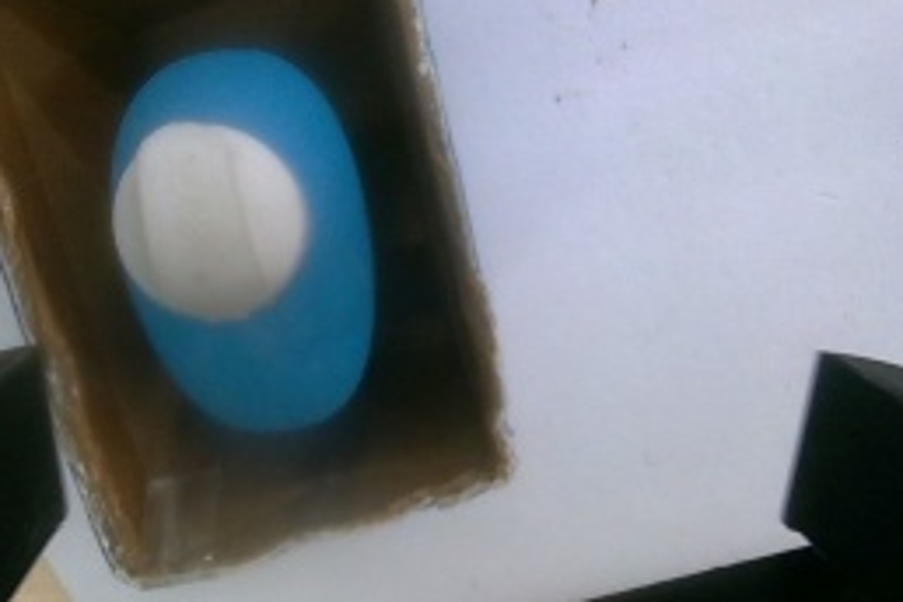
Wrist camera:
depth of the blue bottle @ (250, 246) About 4.9 inches
